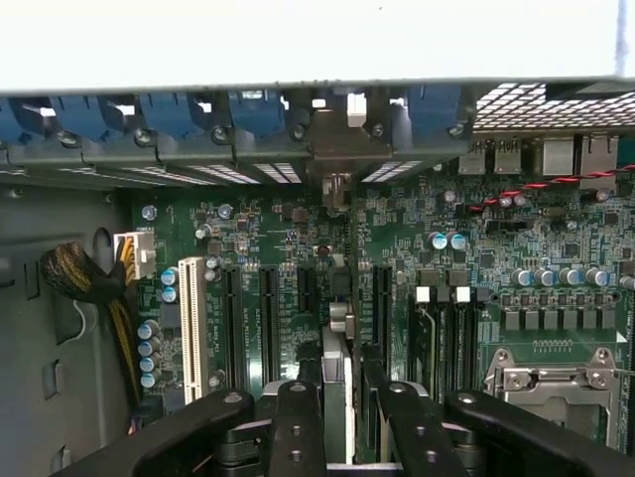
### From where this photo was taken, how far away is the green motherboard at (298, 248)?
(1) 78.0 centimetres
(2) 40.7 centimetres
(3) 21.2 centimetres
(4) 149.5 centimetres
(3)

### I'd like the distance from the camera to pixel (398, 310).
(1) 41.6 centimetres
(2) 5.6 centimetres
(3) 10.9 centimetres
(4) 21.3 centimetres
(4)

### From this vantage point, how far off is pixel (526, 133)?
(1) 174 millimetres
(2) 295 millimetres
(1)

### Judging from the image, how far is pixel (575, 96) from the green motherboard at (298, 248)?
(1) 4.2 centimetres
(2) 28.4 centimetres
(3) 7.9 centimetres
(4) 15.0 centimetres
(4)

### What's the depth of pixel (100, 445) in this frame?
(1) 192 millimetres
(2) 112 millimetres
(1)

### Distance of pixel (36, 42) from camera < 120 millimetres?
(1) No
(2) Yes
(2)

